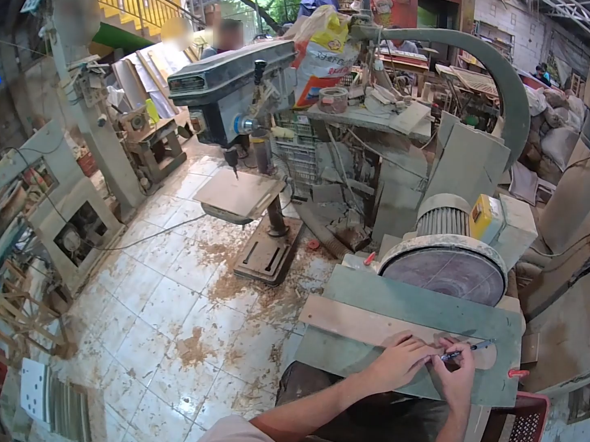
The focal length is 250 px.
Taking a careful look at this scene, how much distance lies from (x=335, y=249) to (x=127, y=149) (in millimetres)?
1872

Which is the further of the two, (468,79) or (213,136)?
(468,79)

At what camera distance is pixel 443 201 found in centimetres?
56.8

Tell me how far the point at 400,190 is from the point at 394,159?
153mm

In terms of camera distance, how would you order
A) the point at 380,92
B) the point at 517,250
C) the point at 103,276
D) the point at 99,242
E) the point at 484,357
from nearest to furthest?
the point at 484,357 → the point at 517,250 → the point at 380,92 → the point at 103,276 → the point at 99,242

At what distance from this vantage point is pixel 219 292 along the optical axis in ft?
3.96

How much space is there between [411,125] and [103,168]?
2.12 m

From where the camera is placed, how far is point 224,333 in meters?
1.04

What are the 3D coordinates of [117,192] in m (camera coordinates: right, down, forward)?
(-1.386, -0.237, 1.591)

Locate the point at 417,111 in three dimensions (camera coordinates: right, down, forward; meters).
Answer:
(0.504, -0.467, 0.886)

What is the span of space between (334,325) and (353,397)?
0.498 feet

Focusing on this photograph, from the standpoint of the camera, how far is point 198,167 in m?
2.06

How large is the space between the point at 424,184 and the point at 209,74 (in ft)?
3.25

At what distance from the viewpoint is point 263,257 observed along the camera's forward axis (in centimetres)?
126.9

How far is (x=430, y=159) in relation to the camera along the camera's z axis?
3.420 feet

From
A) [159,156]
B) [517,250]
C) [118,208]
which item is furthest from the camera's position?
[159,156]

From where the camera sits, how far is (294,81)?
99.3cm

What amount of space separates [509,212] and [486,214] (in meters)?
0.07

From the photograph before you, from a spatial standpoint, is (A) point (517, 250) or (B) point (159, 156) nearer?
(A) point (517, 250)

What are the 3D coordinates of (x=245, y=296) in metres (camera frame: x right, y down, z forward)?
(-0.244, 0.368, 1.174)

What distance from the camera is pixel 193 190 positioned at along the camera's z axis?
1843 mm

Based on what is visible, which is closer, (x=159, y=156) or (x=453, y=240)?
(x=453, y=240)

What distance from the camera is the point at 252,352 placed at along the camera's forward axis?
0.98 metres
